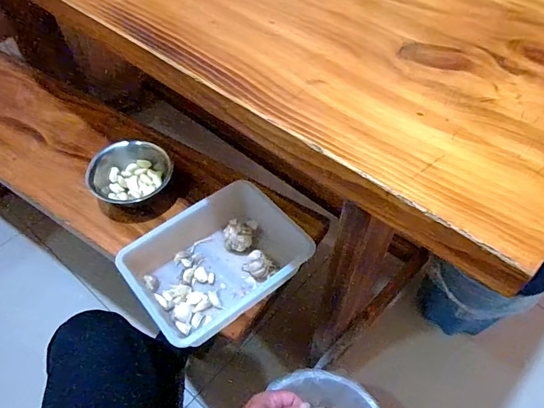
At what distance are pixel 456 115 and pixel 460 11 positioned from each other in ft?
0.723

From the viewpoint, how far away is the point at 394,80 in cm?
44.6

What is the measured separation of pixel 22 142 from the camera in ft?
3.033

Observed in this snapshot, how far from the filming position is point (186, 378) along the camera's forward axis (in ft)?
3.023

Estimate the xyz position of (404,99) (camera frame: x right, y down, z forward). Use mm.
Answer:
(138, -106, 423)

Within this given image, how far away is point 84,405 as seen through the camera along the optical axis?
536mm

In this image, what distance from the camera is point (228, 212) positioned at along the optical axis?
0.713 meters

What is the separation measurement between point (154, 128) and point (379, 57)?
577 mm

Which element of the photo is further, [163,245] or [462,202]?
[163,245]

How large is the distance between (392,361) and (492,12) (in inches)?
30.36

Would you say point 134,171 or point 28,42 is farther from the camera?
point 28,42

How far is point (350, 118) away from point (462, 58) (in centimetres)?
17.4

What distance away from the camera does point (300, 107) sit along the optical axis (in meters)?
0.417

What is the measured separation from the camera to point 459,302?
0.881 m

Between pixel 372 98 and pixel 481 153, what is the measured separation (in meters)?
0.121

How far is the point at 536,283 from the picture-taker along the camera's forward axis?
80.6cm

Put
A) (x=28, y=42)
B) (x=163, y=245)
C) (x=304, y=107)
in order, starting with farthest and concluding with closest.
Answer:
(x=28, y=42) → (x=163, y=245) → (x=304, y=107)

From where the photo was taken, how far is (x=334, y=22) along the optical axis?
53.7cm

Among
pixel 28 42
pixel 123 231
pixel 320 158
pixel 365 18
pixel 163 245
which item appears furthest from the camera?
pixel 28 42

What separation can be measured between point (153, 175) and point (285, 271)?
376mm

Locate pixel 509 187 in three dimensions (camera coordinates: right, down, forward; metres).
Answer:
(0.204, -0.012, 0.342)

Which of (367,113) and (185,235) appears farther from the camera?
(185,235)

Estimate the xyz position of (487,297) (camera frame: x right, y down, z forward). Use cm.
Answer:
(47.8, 21.0, 85.0)
